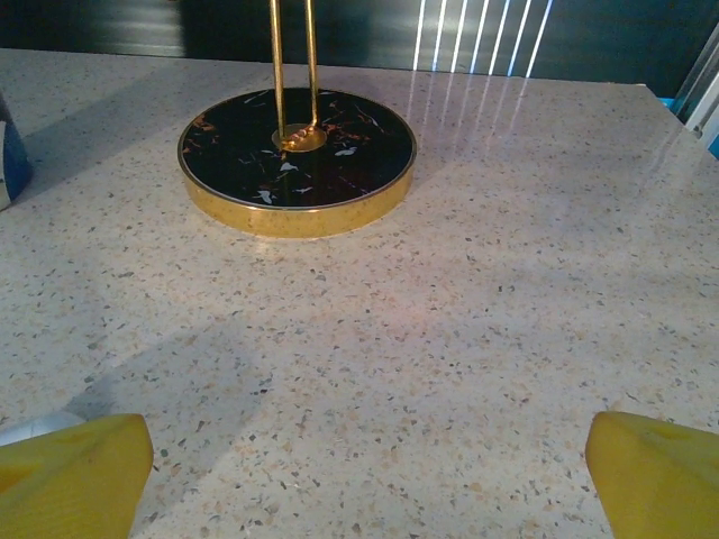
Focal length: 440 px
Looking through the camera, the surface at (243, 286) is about 8.9 in away.
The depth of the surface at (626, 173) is 12.4 in.
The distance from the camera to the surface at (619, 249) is 10.2 in.
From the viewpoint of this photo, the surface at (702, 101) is 15.8 in away.
